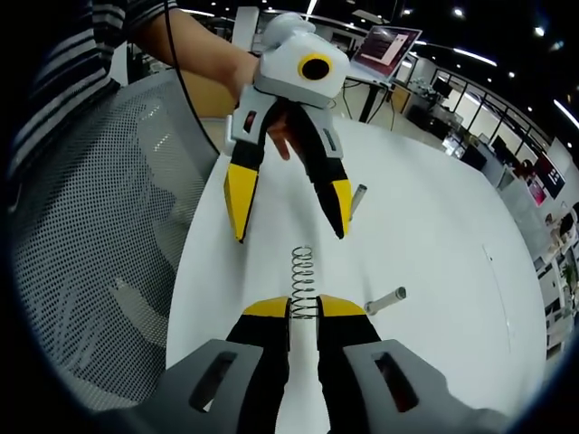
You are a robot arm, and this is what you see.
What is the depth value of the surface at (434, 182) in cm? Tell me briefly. The depth is 40.3 centimetres.
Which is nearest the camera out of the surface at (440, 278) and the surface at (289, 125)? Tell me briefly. The surface at (289, 125), by the look of it.
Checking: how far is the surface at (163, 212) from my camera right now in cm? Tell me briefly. The camera is 19.1 centimetres from the surface at (163, 212).
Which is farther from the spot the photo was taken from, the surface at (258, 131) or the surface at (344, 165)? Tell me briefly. That's the surface at (344, 165).
